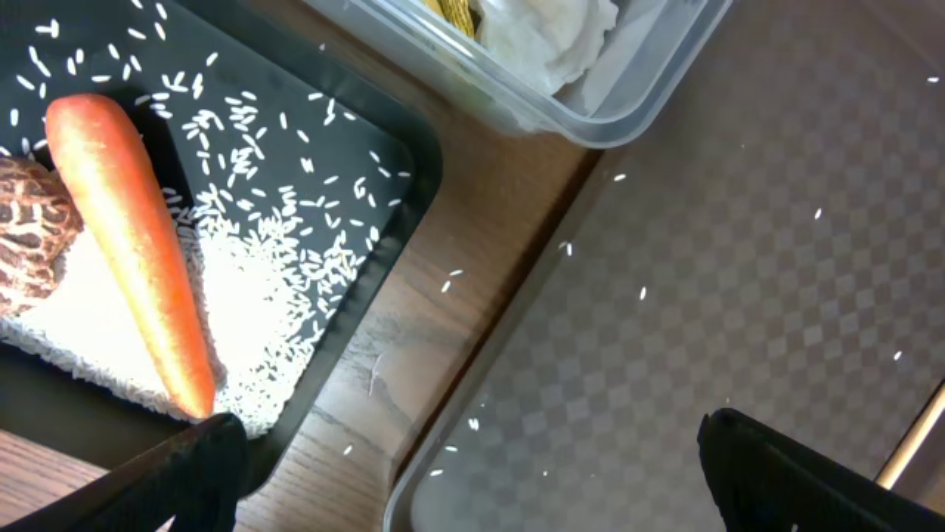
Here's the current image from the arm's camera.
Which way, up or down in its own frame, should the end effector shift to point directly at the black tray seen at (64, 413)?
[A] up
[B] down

B

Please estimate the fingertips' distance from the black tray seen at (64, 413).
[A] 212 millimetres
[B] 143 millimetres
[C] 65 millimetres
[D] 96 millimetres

A

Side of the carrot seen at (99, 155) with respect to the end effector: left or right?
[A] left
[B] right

A

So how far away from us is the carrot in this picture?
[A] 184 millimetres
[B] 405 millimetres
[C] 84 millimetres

A

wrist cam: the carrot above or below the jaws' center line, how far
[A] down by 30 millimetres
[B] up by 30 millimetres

B

